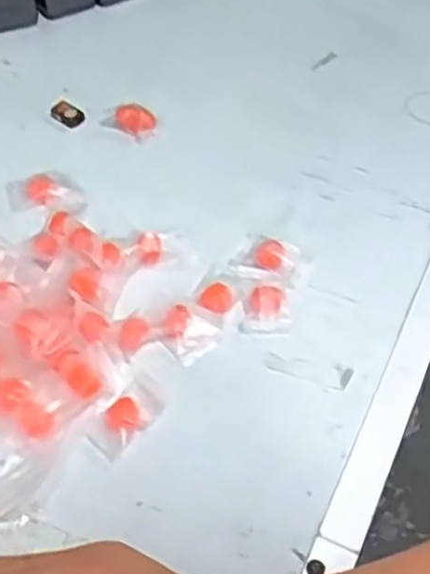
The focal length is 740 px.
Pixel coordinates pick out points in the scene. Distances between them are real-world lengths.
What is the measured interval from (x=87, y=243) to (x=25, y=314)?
0.08 m

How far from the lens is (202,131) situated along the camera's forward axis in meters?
0.65

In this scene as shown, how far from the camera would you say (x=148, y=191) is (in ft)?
1.92

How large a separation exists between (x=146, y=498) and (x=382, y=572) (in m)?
0.14

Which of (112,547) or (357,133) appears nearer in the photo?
(112,547)

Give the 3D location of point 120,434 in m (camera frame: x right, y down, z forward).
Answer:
(-0.056, 0.088, 0.435)

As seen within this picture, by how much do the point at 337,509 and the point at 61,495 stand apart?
0.508ft

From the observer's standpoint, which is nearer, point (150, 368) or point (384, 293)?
point (150, 368)

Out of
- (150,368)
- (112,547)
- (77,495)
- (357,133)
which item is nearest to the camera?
(112,547)

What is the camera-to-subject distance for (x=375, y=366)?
0.48 metres

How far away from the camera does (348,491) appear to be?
41.4 centimetres

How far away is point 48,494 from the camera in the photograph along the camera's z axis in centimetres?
41.0

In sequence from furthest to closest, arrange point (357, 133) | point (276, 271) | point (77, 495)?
point (357, 133), point (276, 271), point (77, 495)

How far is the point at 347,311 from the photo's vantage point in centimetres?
50.9

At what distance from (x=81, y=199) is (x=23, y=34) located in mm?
240

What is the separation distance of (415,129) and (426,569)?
0.42 meters

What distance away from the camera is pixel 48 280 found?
50.0 centimetres

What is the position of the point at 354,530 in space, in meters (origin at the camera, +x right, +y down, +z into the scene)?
(0.077, 0.134, 0.396)

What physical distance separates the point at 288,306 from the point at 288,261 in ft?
0.12

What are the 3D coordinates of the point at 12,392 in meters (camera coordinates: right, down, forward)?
(-0.121, 0.064, 0.444)

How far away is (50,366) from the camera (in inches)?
18.02

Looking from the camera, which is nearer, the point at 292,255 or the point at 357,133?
the point at 292,255

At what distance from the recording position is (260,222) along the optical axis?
57.1cm
